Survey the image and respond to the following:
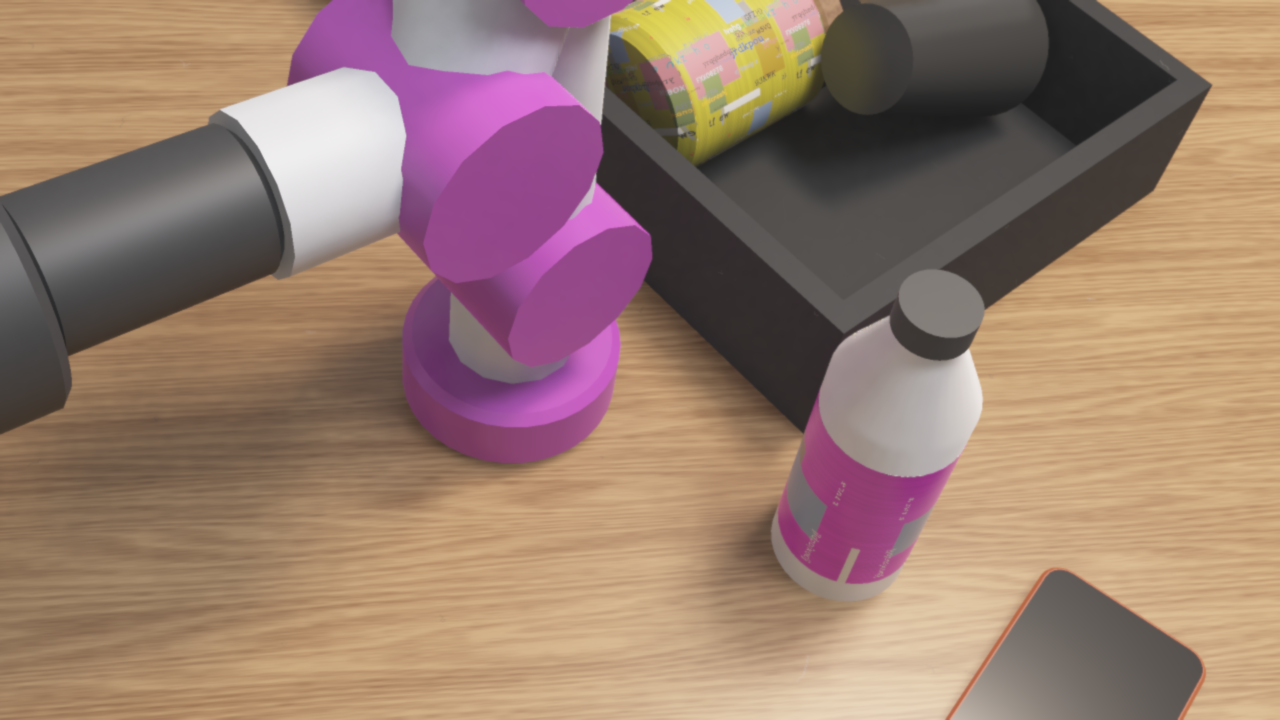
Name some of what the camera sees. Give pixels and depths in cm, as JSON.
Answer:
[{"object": "bottle", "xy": [882, 441], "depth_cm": 55.4}]

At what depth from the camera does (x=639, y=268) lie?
0.614m

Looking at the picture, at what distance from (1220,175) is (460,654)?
19.11 inches

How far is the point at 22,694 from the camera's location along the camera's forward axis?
578 mm

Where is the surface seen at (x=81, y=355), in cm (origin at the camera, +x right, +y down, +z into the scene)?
(-24.1, -0.2, 67.1)

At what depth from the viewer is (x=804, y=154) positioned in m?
0.794

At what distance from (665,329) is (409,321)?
0.124 meters

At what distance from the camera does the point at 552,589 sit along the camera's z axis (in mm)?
630

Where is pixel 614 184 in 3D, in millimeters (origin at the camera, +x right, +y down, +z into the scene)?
(-12, -80, 713)

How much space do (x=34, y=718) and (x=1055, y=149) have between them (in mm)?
560

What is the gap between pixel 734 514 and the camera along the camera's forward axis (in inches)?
26.07

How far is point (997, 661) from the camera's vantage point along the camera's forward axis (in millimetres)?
626

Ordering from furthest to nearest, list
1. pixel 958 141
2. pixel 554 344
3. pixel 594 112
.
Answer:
pixel 958 141 → pixel 554 344 → pixel 594 112

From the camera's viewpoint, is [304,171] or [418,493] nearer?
[304,171]

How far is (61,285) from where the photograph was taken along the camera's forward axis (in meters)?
0.421

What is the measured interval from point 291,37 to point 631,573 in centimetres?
35.1

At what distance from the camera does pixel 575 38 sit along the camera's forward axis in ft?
1.640
